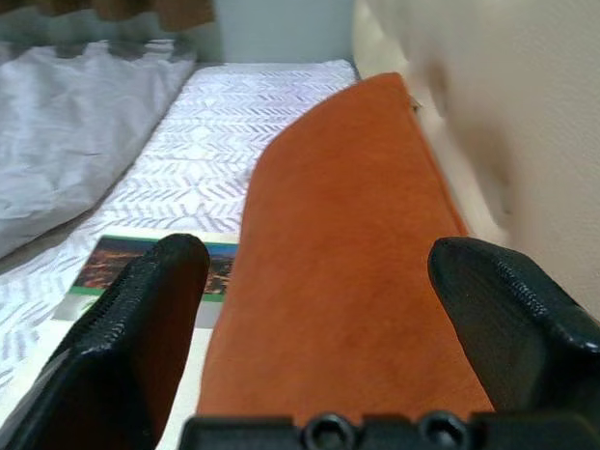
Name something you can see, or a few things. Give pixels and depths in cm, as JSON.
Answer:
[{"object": "cushion", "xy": [345, 255], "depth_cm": 25.7}]

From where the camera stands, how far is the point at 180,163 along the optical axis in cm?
61.2

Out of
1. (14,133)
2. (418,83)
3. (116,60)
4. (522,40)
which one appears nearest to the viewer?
(522,40)

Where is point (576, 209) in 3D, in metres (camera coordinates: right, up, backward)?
(0.130, 0.007, -0.184)

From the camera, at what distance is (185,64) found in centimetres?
88.7

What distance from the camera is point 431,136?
14.53 inches

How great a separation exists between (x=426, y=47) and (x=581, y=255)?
0.987 feet

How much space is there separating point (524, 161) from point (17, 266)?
19.74 inches

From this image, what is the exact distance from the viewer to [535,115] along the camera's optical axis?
0.217 metres

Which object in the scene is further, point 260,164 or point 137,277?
point 260,164

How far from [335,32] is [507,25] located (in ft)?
2.493

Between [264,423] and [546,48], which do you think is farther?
[546,48]

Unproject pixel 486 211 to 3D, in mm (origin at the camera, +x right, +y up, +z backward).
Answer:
(129, 9, -270)

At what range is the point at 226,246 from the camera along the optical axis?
0.465 meters

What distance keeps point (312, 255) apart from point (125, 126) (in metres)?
0.534

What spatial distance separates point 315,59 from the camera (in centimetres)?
97.4

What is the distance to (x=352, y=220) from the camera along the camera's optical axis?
276 mm

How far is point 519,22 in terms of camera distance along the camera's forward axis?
23.9cm
